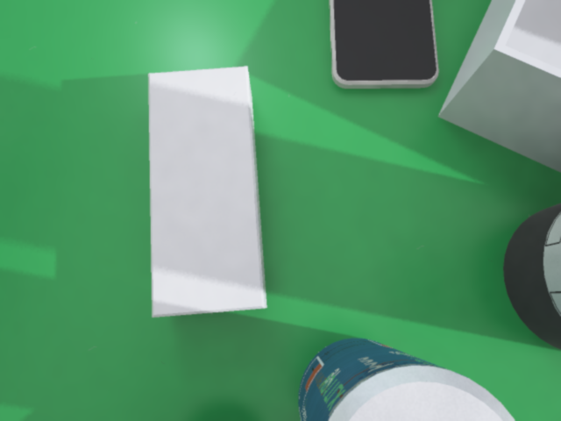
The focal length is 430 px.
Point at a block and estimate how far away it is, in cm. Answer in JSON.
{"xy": [204, 194], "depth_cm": 22.7}
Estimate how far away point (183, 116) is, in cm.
23.7
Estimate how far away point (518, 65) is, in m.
0.21
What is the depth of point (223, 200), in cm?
22.7
